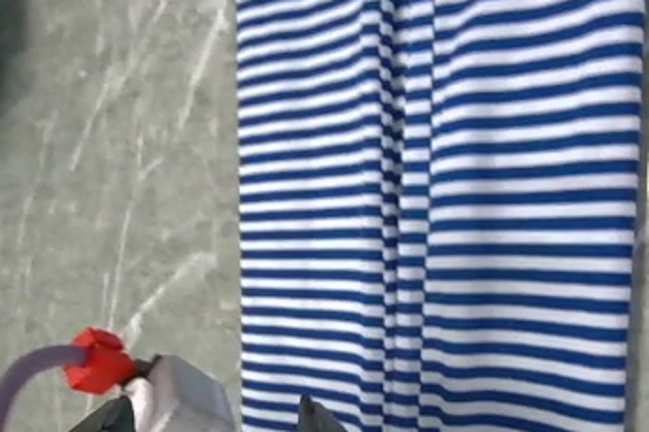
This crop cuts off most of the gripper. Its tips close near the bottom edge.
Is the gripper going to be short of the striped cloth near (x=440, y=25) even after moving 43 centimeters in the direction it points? No.
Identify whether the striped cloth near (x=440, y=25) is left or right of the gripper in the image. Right.
